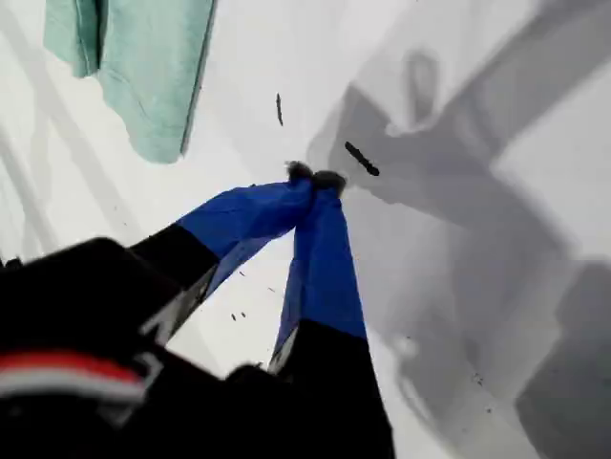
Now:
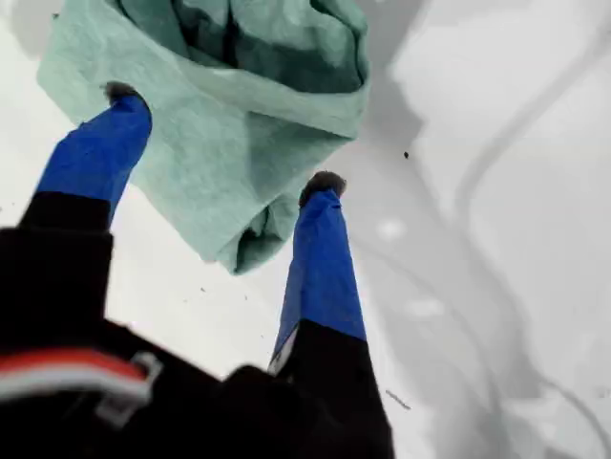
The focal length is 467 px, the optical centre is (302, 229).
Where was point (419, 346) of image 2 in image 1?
[369, 102]
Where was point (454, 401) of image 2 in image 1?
[421, 214]
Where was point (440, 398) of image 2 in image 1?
[398, 209]
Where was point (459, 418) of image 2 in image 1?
[426, 249]
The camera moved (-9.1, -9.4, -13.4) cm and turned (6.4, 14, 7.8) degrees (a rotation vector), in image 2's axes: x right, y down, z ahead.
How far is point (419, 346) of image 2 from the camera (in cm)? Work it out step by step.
Match in image 1: (369, 102)
Lens distortion: small
Corrected for the turn = (369, 102) rotated by (-6.4, -14, -7.8) degrees = (240, 157)
Disparity in y = 157 - 346 = -189 px
Pixels from centre = 157 - 229 = -72 px
Depth = (focal length · move down - pixels from centre · move ahead) / disparity = (467 · (-9.4) - (-72) · (-13.4)) / (-189) = (-4389.8 - 964.8) / (-189) = -5354.6 / (-189) = 28.3 cm
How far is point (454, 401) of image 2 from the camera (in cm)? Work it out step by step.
Match in image 1: (421, 214)
Lens distortion: small
Corrected for the turn = (421, 214) rotated by (-6.4, -14, -7.8) degrees = (305, 258)
Disparity in x = 305 - 454 = -149 px
Pixels from centre = 305 - 302 = 3 px
Depth = (focal length · move right - pixels from centre · move ahead) / disparity = (467 · (-9.1) - 3 · (-13.4)) / (-149) = (-4249.7 - (-40.2)) / (-149) = -4209.5 / (-149) = 28.3 cm
